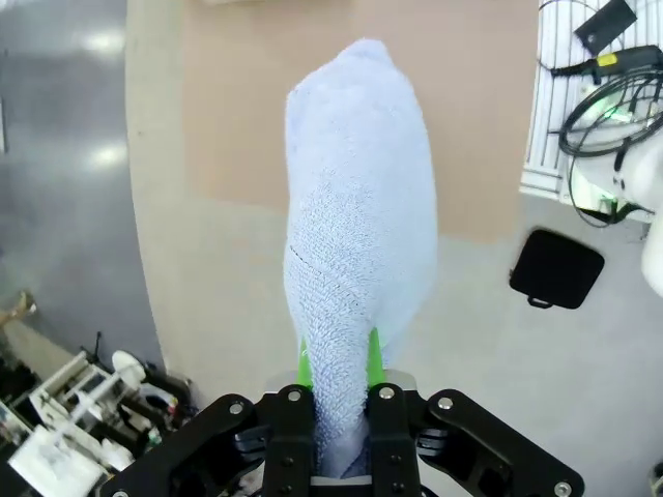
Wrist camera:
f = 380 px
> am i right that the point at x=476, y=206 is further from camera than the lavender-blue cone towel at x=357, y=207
Yes
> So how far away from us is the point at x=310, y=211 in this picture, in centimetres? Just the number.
14
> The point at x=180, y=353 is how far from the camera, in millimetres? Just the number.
2258
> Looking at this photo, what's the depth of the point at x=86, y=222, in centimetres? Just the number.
209
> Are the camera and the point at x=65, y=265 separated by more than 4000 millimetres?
No
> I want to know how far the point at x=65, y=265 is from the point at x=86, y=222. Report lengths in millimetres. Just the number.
580
